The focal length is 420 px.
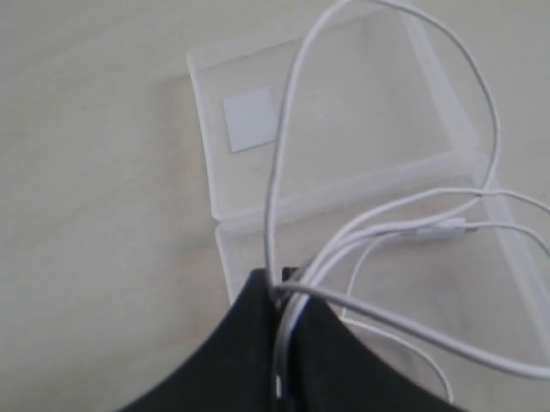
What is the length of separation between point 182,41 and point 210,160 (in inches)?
3.05

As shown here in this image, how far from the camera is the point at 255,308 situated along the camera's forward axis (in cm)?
9.2

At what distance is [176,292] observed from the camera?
0.184 metres

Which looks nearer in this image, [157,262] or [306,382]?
[306,382]

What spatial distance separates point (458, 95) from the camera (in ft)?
0.623

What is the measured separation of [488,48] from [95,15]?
21.7cm

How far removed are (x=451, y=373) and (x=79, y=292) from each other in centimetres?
15.8

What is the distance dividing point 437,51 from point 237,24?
104 millimetres

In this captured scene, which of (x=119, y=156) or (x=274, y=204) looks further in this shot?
(x=119, y=156)

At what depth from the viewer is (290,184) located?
0.623 feet

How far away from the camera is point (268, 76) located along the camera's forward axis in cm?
21.4

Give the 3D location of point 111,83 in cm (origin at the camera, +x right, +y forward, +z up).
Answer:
(-8.9, 23.4, 5.7)

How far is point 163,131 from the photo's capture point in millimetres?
216

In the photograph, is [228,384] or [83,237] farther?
[83,237]

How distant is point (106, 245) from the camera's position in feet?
0.653

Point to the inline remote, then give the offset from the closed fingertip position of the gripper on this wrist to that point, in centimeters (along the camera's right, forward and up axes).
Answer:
(439, 230), offset (6.4, 4.9, 1.4)

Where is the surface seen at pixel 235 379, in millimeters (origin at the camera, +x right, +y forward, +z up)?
(-6, 67, -30)

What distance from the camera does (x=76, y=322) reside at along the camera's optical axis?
7.44 inches
